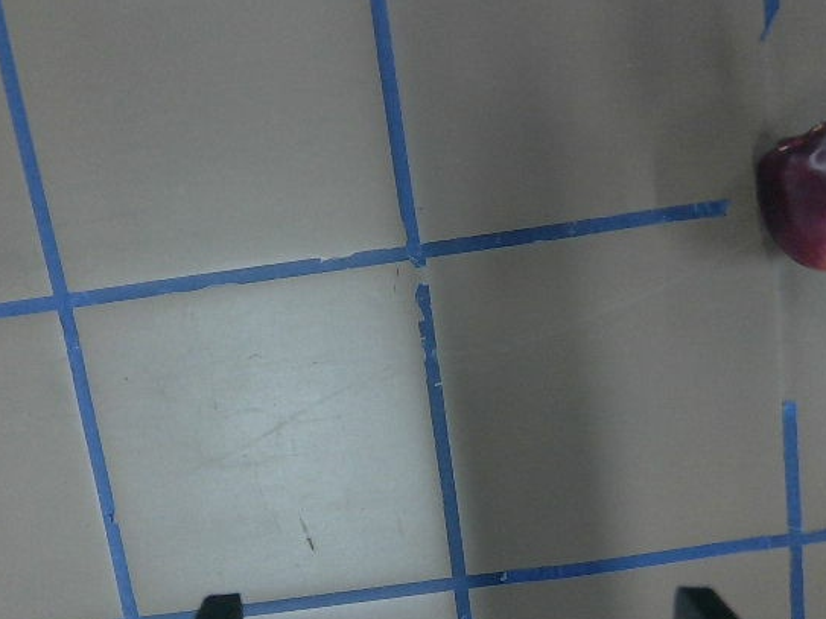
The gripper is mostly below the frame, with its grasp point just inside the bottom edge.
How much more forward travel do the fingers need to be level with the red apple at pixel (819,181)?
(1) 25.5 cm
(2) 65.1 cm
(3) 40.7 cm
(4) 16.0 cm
1
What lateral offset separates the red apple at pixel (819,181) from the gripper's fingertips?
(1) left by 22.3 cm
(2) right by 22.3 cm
2
